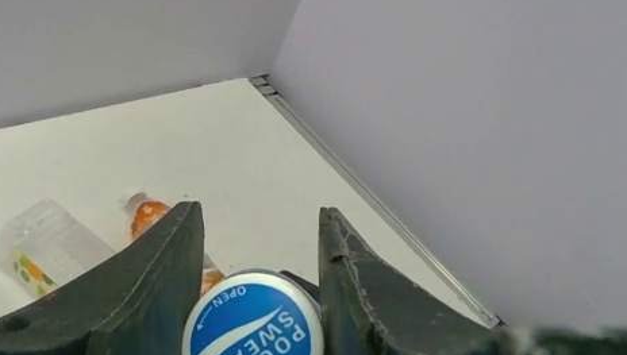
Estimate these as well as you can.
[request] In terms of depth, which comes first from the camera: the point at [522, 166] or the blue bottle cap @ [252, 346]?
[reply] blue bottle cap @ [252, 346]
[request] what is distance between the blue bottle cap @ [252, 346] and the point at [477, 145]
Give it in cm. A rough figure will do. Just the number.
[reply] 90
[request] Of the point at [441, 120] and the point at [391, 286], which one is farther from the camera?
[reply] point at [441, 120]
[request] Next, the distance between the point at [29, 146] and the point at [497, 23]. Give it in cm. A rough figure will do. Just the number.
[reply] 73
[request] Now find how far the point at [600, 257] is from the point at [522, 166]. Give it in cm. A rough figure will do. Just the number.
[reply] 17
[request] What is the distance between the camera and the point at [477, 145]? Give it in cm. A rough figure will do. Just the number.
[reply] 97
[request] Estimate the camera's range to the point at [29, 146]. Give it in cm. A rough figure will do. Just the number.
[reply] 84
